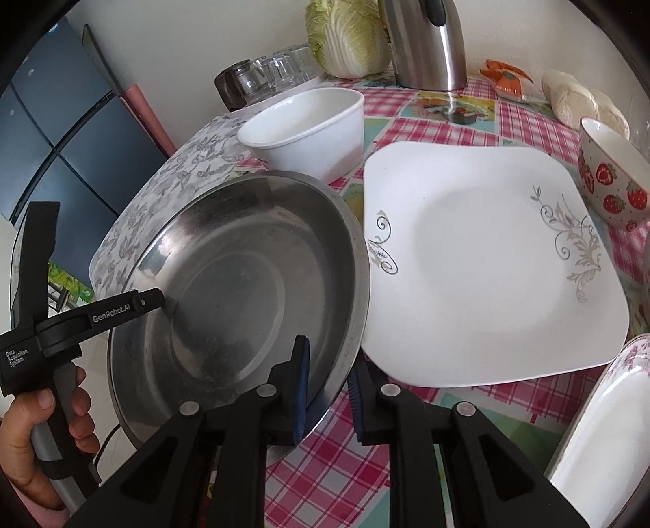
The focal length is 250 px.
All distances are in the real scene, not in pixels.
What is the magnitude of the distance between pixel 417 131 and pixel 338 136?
0.376 ft

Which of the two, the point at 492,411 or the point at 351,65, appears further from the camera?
the point at 351,65

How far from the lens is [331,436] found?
0.112m

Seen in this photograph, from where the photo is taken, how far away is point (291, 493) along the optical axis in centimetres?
9.7

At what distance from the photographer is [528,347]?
91mm

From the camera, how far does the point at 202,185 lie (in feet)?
0.976

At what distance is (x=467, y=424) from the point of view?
0.056 m

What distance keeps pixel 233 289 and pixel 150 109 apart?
1.500 meters

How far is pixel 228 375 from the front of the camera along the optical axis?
0.474 feet

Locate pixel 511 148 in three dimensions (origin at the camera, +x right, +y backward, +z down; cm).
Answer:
(14.8, -13.4, -10.4)

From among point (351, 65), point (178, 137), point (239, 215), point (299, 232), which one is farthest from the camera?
point (178, 137)

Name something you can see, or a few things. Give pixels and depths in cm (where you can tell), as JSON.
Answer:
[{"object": "checked tabletop", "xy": [524, 122]}, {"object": "square plate", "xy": [484, 276], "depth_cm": 12.4}, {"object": "strawberry bowl", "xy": [609, 179]}, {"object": "steel pan", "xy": [244, 293], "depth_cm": 17.3}, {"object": "floral plate", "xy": [601, 439]}, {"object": "white bowl", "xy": [305, 130]}]

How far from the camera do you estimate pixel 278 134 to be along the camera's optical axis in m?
0.229

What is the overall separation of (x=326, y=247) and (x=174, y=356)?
146 mm

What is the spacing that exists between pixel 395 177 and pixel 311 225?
0.069 metres

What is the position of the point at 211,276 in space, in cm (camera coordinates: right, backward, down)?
(-9.3, -19.4, -0.2)

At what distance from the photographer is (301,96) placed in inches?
8.32

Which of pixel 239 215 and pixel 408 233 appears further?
pixel 239 215
